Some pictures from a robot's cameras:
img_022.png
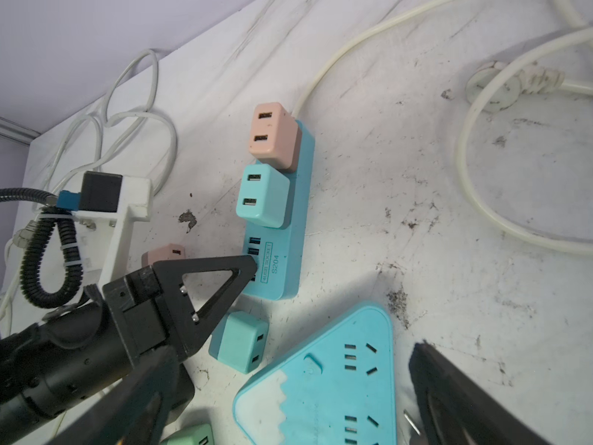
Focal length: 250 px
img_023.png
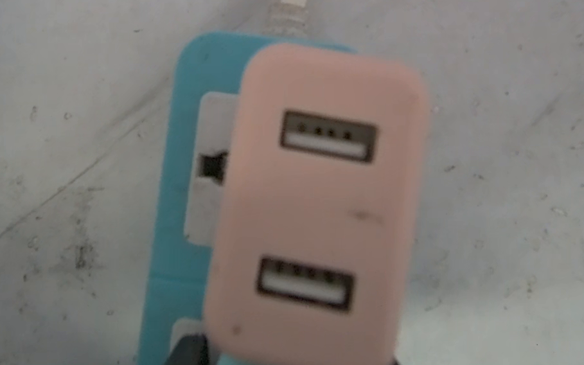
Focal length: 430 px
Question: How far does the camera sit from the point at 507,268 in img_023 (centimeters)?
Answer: 13.5 centimeters

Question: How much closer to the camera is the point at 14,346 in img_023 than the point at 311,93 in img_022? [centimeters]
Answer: 13.6 centimeters

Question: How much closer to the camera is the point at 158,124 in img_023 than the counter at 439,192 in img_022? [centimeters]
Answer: 7.4 centimeters

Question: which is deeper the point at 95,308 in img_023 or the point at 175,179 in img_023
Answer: The point at 95,308 in img_023

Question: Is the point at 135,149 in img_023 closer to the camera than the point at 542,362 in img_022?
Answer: Yes

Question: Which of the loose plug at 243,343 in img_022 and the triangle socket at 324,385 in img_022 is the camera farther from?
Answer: The loose plug

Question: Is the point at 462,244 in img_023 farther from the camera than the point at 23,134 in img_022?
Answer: No

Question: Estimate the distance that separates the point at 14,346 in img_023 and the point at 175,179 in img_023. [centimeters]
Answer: 8.2 centimeters

